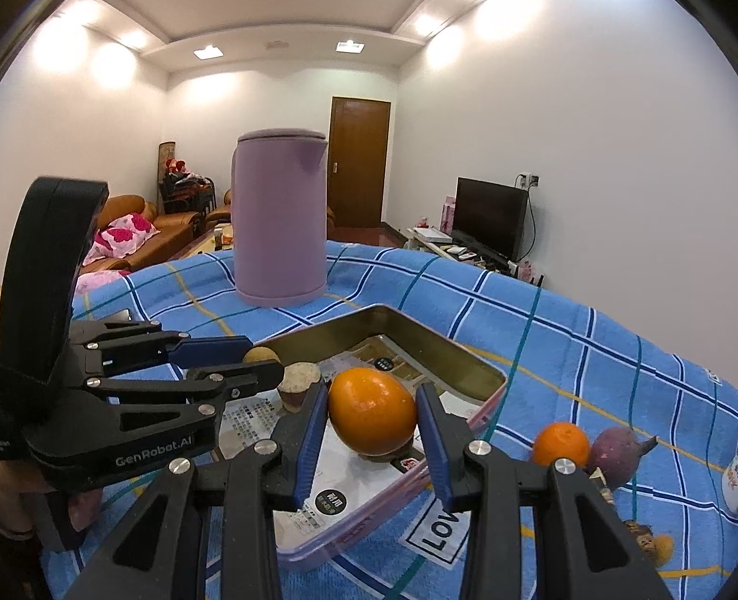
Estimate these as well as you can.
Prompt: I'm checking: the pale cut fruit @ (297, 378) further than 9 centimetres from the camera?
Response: Yes

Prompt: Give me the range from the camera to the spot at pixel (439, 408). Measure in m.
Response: It's roughly 0.10 metres from the lens.

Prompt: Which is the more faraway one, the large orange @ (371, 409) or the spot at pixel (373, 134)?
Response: The spot at pixel (373, 134), it's more distant.

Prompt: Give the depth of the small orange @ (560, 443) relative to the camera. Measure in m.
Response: It's roughly 0.16 metres from the lens.

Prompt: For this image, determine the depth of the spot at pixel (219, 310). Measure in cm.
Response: Roughly 34 centimetres from the viewpoint.

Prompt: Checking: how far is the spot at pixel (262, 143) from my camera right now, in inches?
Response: Estimated at 12 inches.

